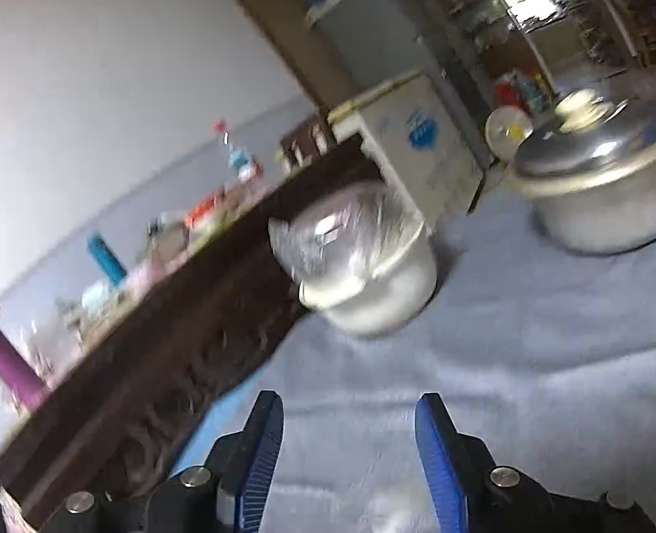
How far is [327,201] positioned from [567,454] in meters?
0.391

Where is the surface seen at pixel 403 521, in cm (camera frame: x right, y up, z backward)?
(5.0, -17.2, -22.7)

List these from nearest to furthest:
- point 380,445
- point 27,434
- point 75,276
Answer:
point 380,445, point 27,434, point 75,276

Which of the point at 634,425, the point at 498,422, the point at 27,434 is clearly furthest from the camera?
the point at 27,434

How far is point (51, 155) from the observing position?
4.280ft

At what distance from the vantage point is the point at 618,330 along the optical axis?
242 millimetres

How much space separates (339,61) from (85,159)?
212.2 centimetres

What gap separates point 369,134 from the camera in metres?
1.667

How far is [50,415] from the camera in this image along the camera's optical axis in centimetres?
38.8

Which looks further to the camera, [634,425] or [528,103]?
[528,103]

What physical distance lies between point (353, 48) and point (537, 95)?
1988mm

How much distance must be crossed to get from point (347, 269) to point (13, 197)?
1.473 metres

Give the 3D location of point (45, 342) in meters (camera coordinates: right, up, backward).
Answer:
(-0.449, -0.110, -0.506)

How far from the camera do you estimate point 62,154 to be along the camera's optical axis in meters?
1.340

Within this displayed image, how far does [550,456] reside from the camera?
0.660ft

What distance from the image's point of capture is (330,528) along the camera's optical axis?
0.256 m

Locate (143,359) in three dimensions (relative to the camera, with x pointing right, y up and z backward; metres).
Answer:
(-0.257, -0.124, -0.499)

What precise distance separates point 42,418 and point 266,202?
0.510m

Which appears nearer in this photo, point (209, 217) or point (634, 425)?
point (634, 425)

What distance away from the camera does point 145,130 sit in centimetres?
163.8

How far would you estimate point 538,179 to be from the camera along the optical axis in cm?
32.6

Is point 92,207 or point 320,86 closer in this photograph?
point 92,207

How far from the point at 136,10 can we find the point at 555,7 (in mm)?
4085
